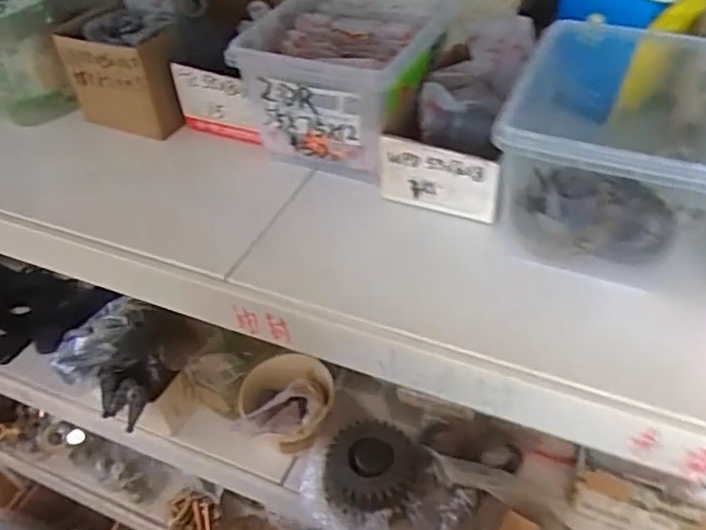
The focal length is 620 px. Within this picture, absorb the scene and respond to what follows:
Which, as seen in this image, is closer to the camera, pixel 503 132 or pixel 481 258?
pixel 503 132

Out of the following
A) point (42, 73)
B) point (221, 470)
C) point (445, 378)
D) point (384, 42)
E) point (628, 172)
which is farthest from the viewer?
point (221, 470)

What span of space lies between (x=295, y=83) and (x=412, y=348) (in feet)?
0.808

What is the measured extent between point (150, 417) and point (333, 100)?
0.486m

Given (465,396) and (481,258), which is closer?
(465,396)

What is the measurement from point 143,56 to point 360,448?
46.7cm

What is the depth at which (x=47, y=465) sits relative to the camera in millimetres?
1129

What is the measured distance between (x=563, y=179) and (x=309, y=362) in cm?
45.5

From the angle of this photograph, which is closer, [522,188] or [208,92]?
[522,188]

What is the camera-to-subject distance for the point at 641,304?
48.8cm

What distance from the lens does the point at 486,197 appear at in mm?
523

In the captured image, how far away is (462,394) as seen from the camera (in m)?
0.464

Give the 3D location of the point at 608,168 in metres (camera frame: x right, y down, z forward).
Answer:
(0.168, -0.063, 0.407)

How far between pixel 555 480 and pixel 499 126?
0.504 meters

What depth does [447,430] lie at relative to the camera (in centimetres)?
73.1

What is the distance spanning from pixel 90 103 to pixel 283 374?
0.384 meters

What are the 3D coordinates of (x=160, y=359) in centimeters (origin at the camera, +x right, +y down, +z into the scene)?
(-23.9, 11.8, 78.0)

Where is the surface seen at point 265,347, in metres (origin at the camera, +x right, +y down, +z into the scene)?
(-0.119, 0.113, 0.852)

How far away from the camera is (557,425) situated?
1.449 feet

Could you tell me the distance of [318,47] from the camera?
0.568 metres

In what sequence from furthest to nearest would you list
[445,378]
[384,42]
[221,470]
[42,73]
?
[221,470] → [42,73] → [384,42] → [445,378]

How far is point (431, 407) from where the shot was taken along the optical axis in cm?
73.3

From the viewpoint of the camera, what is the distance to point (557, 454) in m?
0.745
